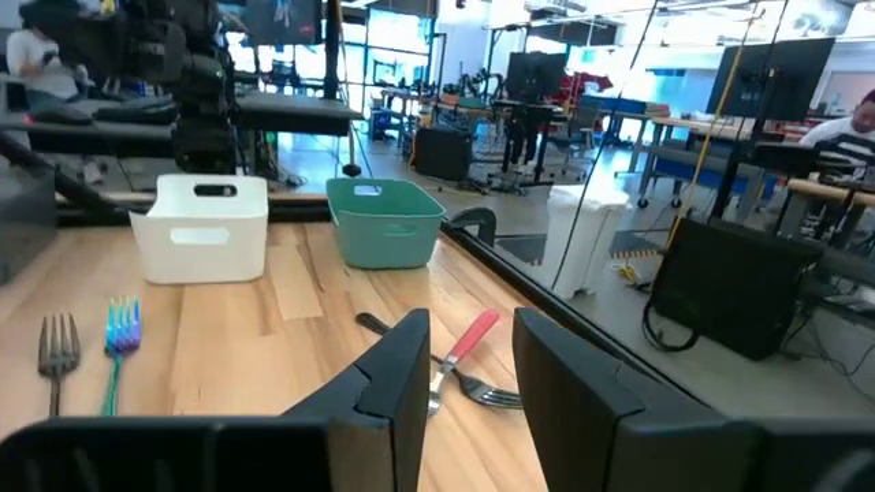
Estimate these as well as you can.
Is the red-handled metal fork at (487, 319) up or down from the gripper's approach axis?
Down

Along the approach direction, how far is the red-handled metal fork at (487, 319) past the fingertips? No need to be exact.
About 12 inches

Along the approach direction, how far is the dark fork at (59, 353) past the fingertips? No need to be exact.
About 8 inches

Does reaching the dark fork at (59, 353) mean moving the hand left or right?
Left

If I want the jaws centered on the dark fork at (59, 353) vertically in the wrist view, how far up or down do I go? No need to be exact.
Down: 6 inches

